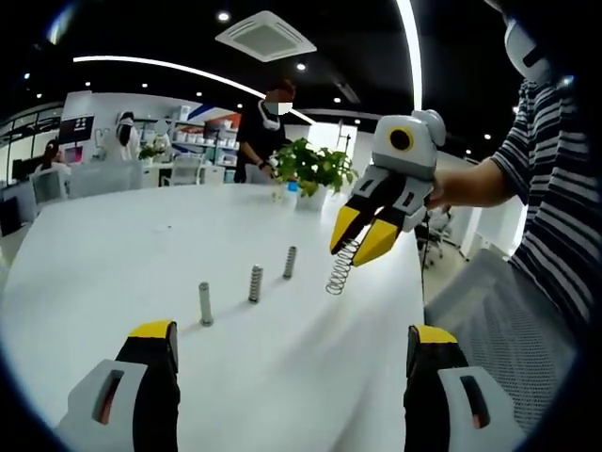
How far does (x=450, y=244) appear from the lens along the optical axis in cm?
409.2

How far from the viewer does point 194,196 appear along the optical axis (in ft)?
2.602

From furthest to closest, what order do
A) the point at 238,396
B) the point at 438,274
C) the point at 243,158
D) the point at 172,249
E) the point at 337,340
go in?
the point at 438,274 > the point at 243,158 > the point at 172,249 > the point at 337,340 > the point at 238,396

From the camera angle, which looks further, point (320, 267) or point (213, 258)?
point (320, 267)

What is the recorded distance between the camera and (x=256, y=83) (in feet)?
12.277

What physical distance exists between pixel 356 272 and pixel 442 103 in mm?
4270

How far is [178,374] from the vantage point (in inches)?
5.08

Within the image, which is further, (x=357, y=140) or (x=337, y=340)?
(x=357, y=140)

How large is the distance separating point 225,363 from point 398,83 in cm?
439.2

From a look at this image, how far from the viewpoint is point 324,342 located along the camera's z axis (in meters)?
0.217

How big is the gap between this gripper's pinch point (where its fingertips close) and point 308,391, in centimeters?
10.0

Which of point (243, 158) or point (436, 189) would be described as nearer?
point (436, 189)

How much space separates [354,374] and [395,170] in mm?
237

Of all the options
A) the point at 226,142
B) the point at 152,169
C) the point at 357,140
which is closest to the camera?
the point at 152,169

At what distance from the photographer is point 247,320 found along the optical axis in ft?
0.752

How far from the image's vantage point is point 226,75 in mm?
3279

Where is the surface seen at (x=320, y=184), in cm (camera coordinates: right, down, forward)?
(10.4, -22.1, 87.4)

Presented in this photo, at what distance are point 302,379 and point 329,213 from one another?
0.819m

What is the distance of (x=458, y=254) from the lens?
145.97 inches

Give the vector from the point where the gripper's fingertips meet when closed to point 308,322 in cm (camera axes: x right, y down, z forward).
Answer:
(1.1, 6.1, 13.2)

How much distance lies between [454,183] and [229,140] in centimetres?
500.0

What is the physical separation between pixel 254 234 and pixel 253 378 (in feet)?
1.289

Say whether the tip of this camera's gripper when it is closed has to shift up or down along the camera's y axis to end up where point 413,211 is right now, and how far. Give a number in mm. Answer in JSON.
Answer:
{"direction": "up", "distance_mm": 79}

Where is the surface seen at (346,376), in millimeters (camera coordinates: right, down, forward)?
(54, 155, 170)

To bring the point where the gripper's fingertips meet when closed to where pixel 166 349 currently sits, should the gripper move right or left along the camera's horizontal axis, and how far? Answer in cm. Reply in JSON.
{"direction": "left", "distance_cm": 6.2}

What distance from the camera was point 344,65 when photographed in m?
2.590

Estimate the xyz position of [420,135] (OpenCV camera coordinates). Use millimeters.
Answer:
(127, -100, 157)
